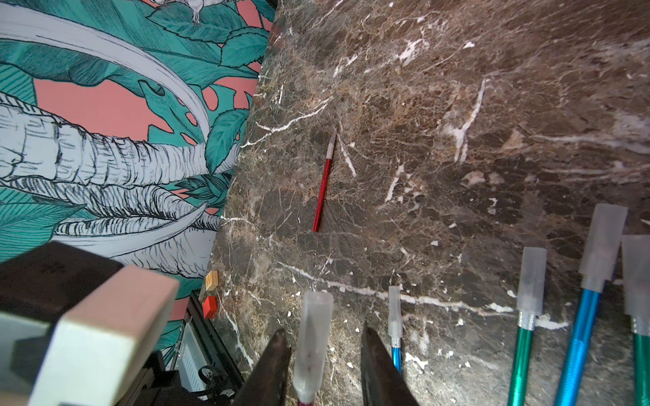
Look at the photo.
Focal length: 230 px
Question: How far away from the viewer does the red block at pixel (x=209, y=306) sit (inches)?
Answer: 18.2 inches.

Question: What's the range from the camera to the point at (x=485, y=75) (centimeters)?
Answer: I'd say 19.8 centimeters.

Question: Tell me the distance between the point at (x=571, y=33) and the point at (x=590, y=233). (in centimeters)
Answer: Best guess: 13.7 centimeters.

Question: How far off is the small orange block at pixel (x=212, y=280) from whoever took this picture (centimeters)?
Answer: 47.9 centimeters, roughly.

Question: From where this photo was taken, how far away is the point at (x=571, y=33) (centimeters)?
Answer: Looks like 16.4 centimeters.

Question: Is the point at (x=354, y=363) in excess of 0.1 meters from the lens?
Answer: yep

